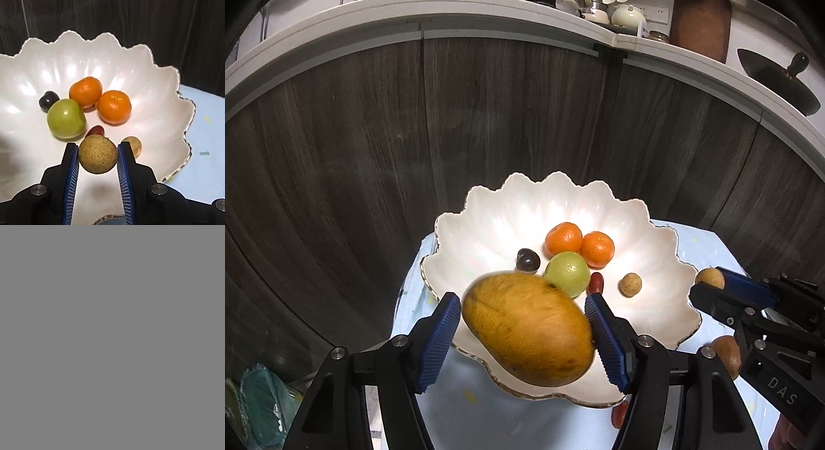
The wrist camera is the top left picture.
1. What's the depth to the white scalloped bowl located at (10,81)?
The white scalloped bowl located at (10,81) appears at a camera distance of 302 millimeters.
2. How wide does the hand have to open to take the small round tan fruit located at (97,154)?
Side to side, the width of the small round tan fruit located at (97,154) is about 20 millimeters.
